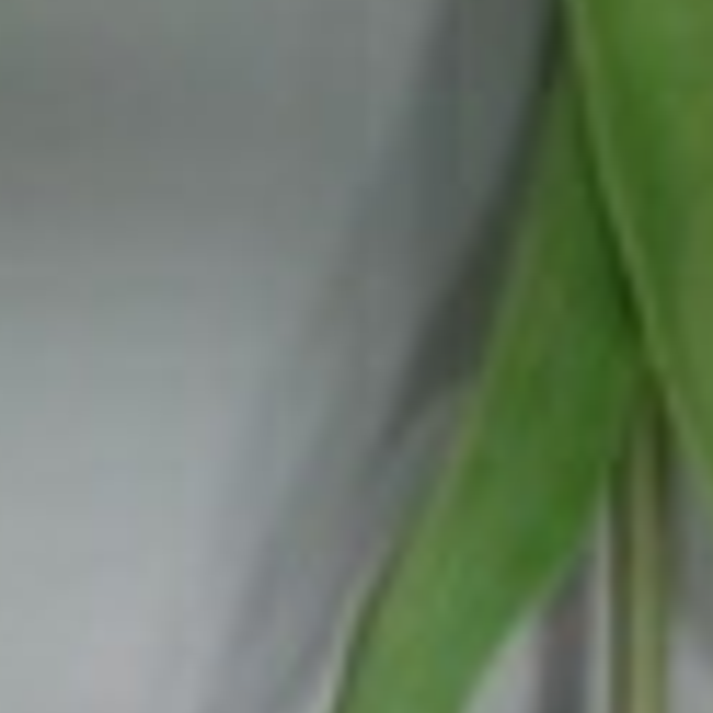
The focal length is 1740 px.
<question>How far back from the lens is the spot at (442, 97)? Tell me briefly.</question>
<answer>About 128 mm from the camera.</answer>
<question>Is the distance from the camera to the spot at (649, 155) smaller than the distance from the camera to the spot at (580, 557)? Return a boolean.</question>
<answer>True</answer>
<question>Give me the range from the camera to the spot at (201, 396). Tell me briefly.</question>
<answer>Around 139 mm.</answer>
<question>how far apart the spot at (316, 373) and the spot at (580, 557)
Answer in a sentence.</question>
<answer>It's about 29 mm.</answer>
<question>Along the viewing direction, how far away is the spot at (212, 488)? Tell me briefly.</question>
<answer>142 mm.</answer>
